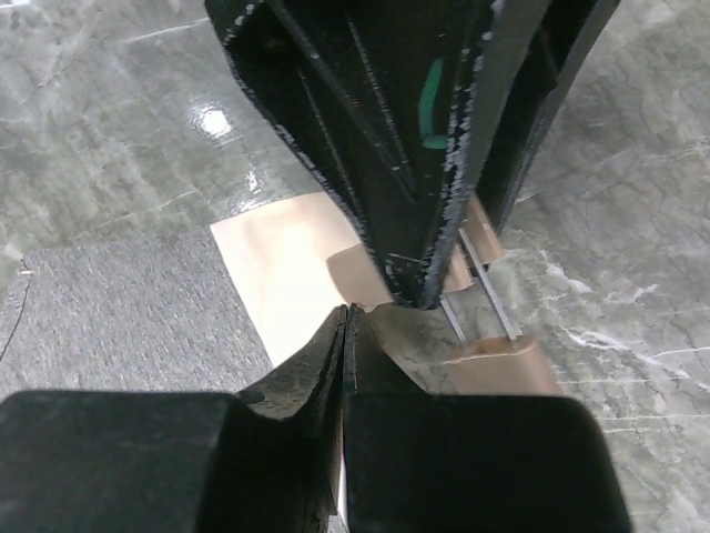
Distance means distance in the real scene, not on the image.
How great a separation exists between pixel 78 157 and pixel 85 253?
44 mm

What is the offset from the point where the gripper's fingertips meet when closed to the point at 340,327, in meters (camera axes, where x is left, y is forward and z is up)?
(0.001, -0.025, 0.001)

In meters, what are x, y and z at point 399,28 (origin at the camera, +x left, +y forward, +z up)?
(-0.007, 0.080, 0.043)

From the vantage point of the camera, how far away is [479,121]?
0.247ft

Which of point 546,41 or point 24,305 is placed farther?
point 24,305

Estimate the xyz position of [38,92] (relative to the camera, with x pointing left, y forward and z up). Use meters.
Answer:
(0.151, 0.200, 0.079)

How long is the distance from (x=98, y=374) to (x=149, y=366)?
2.6 centimetres

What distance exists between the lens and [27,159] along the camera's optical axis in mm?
201

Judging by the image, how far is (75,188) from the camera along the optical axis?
198 millimetres

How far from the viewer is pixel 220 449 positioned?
0.106 ft

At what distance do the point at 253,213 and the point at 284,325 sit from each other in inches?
1.89

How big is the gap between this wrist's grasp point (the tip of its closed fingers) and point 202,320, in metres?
0.075

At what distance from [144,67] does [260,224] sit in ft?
0.300

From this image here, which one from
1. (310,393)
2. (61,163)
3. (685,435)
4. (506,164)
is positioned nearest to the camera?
(310,393)

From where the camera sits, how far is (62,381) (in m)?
0.198

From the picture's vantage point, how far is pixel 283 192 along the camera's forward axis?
185mm

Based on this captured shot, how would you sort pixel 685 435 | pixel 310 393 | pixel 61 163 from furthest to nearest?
pixel 61 163 → pixel 685 435 → pixel 310 393

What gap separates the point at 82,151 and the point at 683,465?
0.283 m

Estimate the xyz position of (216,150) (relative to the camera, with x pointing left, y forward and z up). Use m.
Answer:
(0.063, 0.188, 0.049)

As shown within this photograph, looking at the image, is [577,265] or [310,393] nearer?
[310,393]

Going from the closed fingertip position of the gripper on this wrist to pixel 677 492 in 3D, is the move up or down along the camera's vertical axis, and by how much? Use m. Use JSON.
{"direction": "down", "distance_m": 0.069}

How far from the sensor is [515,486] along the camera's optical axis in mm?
30

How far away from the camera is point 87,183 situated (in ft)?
0.647

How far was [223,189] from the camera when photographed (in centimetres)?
18.8

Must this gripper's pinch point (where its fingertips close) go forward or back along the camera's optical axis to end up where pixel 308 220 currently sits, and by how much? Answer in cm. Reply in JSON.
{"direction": "forward", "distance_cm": 3.2}
